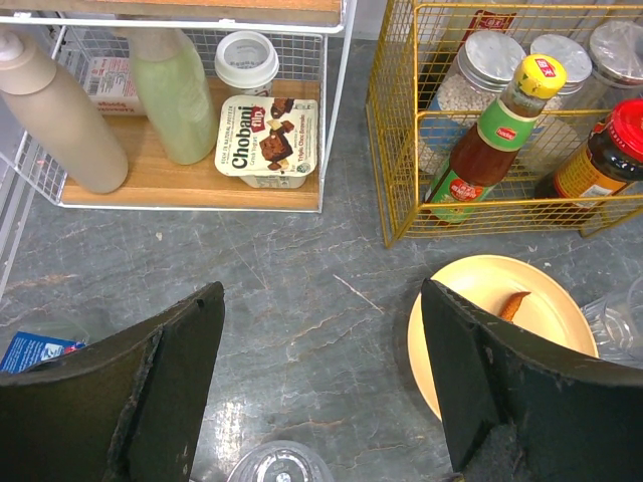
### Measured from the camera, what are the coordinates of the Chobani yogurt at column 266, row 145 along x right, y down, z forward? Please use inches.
(-2.6, -4.2, 17.0)

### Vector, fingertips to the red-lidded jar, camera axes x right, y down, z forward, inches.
(9.8, -3.4, 7.7)

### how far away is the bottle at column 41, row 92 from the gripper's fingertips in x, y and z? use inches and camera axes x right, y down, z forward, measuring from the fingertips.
(-9.3, -5.6, 6.9)

